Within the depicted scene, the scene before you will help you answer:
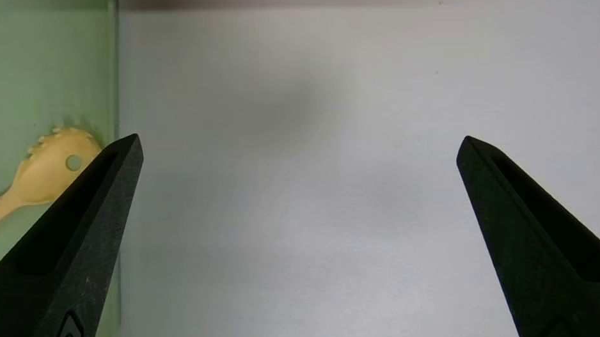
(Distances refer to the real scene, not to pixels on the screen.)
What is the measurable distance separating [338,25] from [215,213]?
0.14 m

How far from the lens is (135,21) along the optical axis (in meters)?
0.25

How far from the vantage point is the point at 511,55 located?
0.26 metres

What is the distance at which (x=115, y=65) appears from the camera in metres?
0.25

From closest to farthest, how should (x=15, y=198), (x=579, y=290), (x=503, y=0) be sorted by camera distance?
1. (x=579, y=290)
2. (x=15, y=198)
3. (x=503, y=0)

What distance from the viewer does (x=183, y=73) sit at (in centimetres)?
25.0

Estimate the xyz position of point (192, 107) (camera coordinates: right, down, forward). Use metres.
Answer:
(-0.066, -0.037, 0.251)

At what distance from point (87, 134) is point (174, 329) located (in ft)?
0.43

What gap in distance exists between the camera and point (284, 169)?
255 mm

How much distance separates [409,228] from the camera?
0.852 ft

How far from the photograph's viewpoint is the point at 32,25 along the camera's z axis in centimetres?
24.2

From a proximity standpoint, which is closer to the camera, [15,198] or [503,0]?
[15,198]

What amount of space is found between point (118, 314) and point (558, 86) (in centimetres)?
30.3

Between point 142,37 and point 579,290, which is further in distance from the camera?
point 142,37

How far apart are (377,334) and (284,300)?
0.197ft

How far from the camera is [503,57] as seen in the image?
261 millimetres

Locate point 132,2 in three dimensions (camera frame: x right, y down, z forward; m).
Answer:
(-0.104, -0.103, 0.248)

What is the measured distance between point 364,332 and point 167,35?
219mm

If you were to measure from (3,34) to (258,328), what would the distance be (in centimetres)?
24.2

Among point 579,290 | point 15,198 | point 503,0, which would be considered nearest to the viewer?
point 579,290

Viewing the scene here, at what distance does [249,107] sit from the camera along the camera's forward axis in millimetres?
253

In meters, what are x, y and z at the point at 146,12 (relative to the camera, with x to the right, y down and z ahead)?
(-0.095, -0.097, 0.248)
